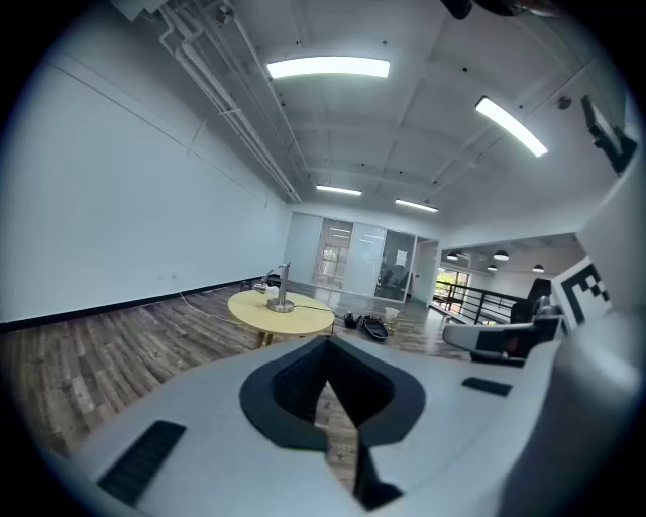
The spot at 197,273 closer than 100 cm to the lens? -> no
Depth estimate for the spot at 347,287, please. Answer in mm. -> approx. 5106 mm
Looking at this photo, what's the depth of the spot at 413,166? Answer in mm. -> approx. 3344 mm
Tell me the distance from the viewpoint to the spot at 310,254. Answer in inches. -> approx. 206.8 in
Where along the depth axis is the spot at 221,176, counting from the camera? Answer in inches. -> approx. 89.3 in
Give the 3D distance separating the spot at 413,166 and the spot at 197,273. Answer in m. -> approx. 5.413 m
